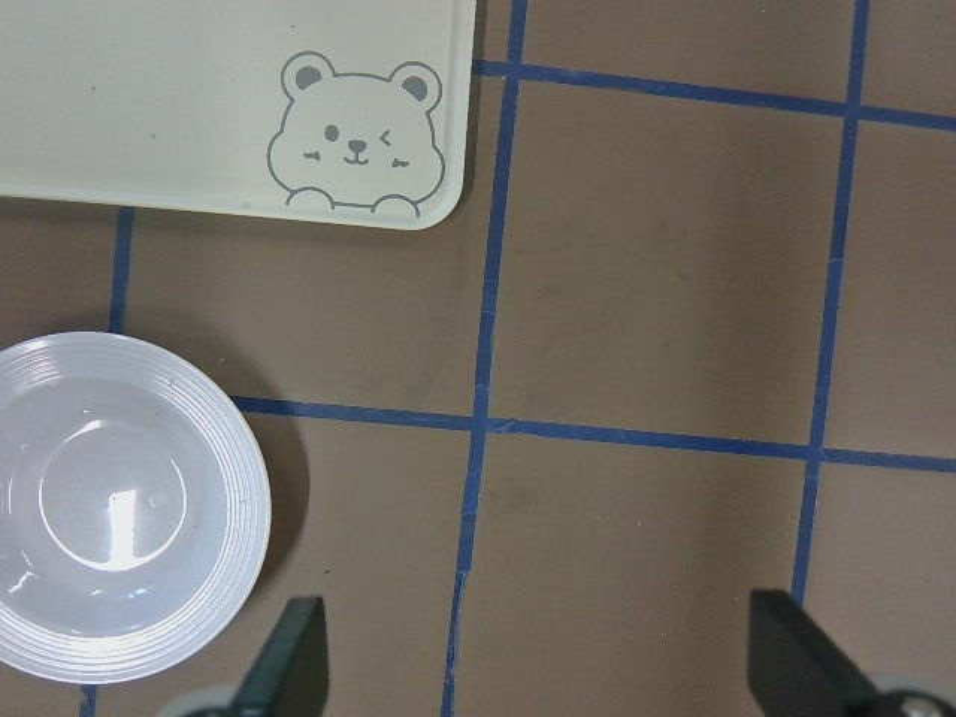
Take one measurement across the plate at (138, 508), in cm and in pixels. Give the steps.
True size ~ 21.9 cm
Edges: (135, 339), (135, 677)
Size in pixels = 677 - 339 = 338 px
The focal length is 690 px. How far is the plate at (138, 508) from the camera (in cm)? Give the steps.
Distance = focal length * true size / size in pixels = 690 * 21.9 / 338 = 44.7 cm
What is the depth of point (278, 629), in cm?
13.1
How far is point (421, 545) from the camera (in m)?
0.479
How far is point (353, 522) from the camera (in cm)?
47.6
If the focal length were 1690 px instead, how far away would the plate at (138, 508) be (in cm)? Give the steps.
Distance = focal length * true size / size in pixels = 1690 * 21.9 / 338 = 109.5 cm
